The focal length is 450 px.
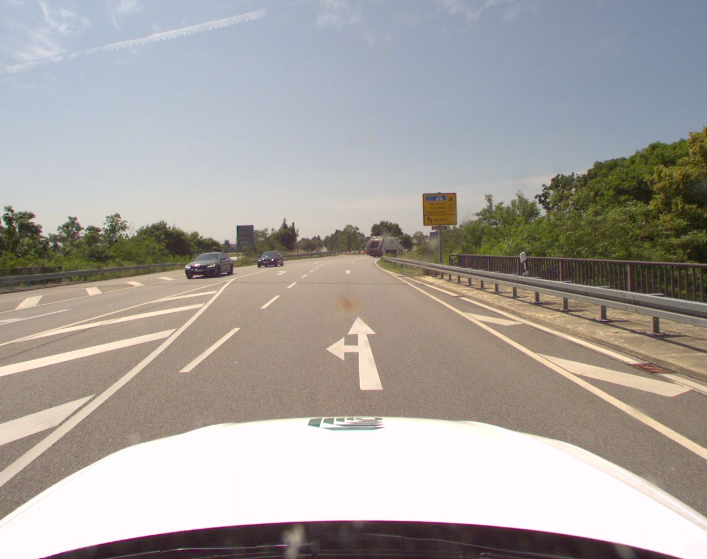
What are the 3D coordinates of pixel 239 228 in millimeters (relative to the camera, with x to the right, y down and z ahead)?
(-13621, -6021, 52971)

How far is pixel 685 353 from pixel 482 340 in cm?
256

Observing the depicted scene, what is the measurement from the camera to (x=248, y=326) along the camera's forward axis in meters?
8.93

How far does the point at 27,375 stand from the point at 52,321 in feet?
17.7

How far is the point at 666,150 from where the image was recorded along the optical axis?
36.0 meters

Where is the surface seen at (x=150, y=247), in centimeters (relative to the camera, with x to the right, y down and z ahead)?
(-2051, -319, 4489)

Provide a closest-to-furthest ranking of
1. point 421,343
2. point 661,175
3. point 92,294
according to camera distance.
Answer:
1. point 421,343
2. point 92,294
3. point 661,175

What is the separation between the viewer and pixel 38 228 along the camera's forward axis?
3198cm

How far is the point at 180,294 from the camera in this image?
15.7 metres

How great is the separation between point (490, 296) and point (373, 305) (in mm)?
3469

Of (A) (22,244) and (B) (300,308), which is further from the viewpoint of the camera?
(A) (22,244)

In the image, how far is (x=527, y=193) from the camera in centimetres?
3152

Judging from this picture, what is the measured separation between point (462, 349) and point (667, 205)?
3093 cm

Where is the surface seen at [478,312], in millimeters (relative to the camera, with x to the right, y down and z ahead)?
(2809, 701, 10479)

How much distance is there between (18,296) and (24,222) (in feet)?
54.0

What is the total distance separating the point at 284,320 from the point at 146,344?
9.59 feet

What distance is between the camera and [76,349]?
700 centimetres

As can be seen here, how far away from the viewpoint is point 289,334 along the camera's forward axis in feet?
26.5

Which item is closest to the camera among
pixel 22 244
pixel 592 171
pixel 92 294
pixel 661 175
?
pixel 92 294

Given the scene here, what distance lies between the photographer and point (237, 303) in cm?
1257

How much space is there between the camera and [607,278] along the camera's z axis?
9.91m

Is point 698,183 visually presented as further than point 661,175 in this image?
No

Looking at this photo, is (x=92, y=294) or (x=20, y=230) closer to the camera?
(x=92, y=294)
